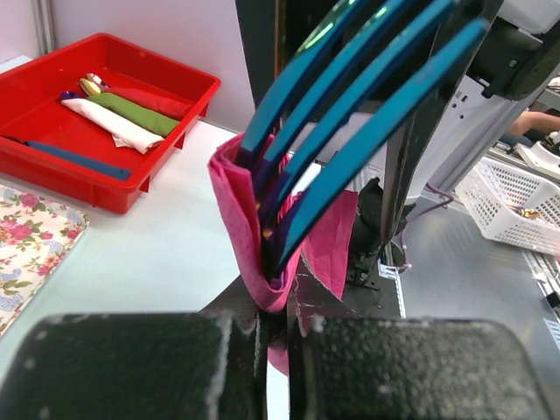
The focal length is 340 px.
**Question:** What is the direct line distance between point (x=150, y=300) and point (x=178, y=39)? Measure in mm.
**Answer:** approx. 596 mm

**Question:** Which is the more distant of point (x=360, y=397) and point (x=150, y=300)?
**Answer:** point (x=150, y=300)

**Question:** Depth reading at point (x=52, y=241)? Measure in mm.
**Answer:** approx. 456 mm

**Question:** how far point (x=243, y=285) from point (x=52, y=241)
Measure in mm.
**Answer:** approx. 468 mm

**Question:** please estimate depth for point (x=74, y=286)
Measure in mm.
**Answer:** approx. 427 mm

